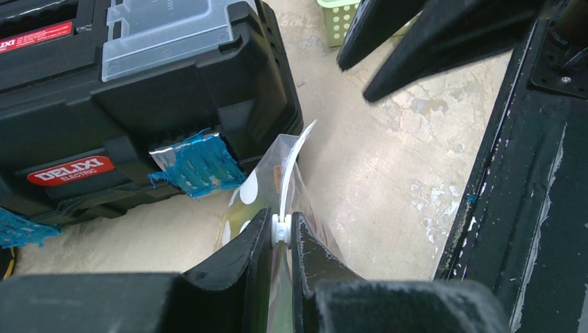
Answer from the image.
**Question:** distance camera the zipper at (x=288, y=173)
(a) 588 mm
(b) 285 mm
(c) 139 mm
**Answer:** (c) 139 mm

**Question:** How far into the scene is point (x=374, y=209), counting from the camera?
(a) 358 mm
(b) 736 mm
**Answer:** (a) 358 mm

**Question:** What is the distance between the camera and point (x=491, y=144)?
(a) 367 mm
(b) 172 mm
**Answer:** (a) 367 mm

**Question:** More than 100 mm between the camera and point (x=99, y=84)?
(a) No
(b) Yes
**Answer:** (b) Yes

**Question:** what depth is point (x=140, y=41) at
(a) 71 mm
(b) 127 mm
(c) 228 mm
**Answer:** (c) 228 mm

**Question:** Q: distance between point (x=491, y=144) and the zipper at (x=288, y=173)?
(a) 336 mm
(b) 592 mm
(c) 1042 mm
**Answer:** (a) 336 mm

